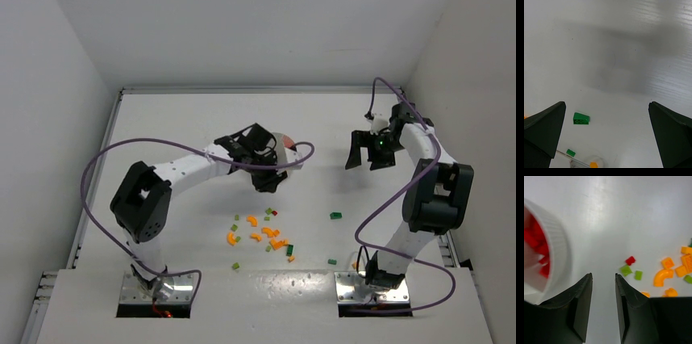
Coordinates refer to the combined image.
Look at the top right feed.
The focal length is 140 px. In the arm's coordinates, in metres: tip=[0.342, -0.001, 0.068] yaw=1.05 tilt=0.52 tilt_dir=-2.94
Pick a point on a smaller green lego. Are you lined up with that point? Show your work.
Smaller green lego: at (570, 153)
Where the gripper would land: (626, 74)
Gap right in the picture ≈ -0.138 m
Gap up in the picture ≈ -0.250 m
Picture right, in the arm's axes = (cos(yaw), sin(yaw)) = (cos(1.05), sin(1.05)) = (0.498, 0.867)
Picture up, in the arm's axes = (-sin(yaw), cos(yaw)) = (-0.867, 0.498)
Move = gap right · picture right + gap up · picture up = -0.138 · (0.498, 0.867) + (-0.250) · (-0.867, 0.498) = (0.148, -0.244) m
Target = tip + move = (0.342, -0.001) + (0.148, -0.244) = (0.490, -0.245) m
Distance to move = √(0.148² + (-0.244)²) = 0.285 m
Lined up (within 0.02 m)? 0.285 ≥ 0.02, so no
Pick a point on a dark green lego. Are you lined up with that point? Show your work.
Dark green lego: at (580, 118)
Where the gripper would land: (626, 74)
Gap right in the picture ≈ -0.087 m
Gap up in the picture ≈ -0.108 m
Picture right, in the arm's axes = (cos(yaw), sin(yaw)) = (cos(1.05), sin(1.05)) = (0.498, 0.867)
Picture up, in the arm's axes = (-sin(yaw), cos(yaw)) = (-0.867, 0.498)
Move = gap right · picture right + gap up · picture up = -0.087 · (0.498, 0.867) + (-0.108) · (-0.867, 0.498) = (0.050, -0.129) m
Target = tip + move = (0.342, -0.001) + (0.050, -0.129) = (0.392, -0.130) m
Distance to move = √(0.050² + (-0.129)²) = 0.138 m
Lined up (within 0.02 m)? 0.138 ≥ 0.02, so no
